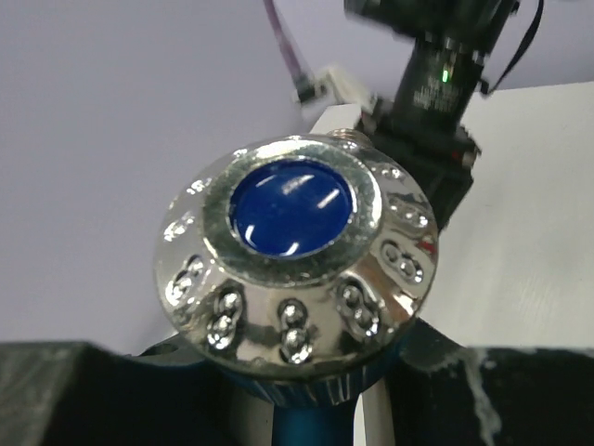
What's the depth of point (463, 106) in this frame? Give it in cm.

Maybe 28.5 centimetres.

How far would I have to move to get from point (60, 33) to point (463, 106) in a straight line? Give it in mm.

Somewhere around 600 millimetres.

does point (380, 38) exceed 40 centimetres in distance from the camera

Yes.

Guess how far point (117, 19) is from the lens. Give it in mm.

About 675 millimetres from the camera.

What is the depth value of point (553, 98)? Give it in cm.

About 67.1 centimetres from the camera.

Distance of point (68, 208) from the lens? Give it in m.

Looks like 0.651 metres.

